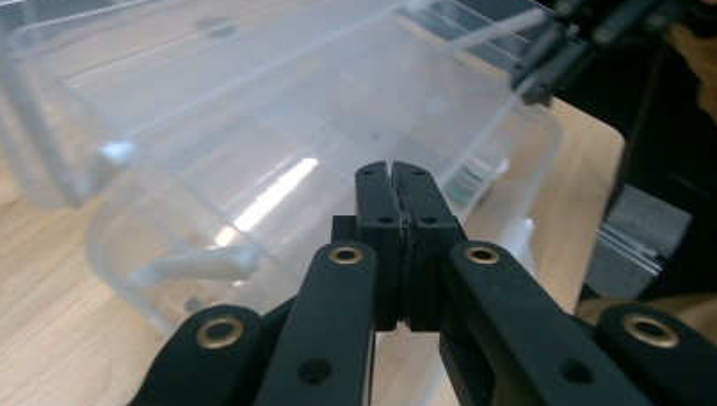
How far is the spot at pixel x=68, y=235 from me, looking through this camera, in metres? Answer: I'd say 0.294 metres.
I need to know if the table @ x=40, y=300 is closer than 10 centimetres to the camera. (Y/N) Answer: N
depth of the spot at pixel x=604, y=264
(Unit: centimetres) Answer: Maybe 122.5 centimetres.
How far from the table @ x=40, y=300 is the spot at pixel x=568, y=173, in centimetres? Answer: My estimate is 51.1 centimetres.
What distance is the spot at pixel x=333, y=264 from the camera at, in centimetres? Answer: Its depth is about 7.6 centimetres.
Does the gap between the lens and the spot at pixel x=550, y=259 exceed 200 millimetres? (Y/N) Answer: Y
